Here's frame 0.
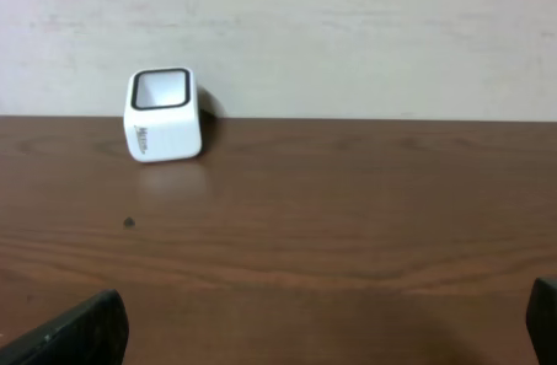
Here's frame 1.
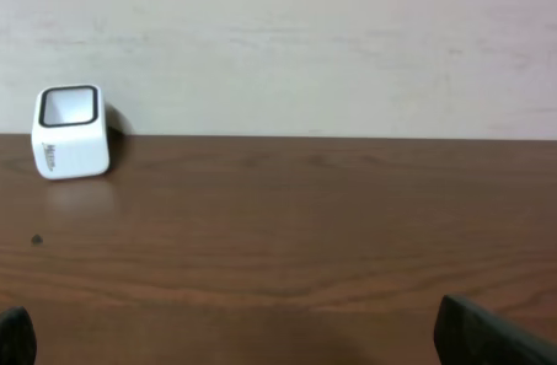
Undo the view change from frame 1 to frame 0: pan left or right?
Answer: Right.
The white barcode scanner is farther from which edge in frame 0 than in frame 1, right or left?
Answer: Left.
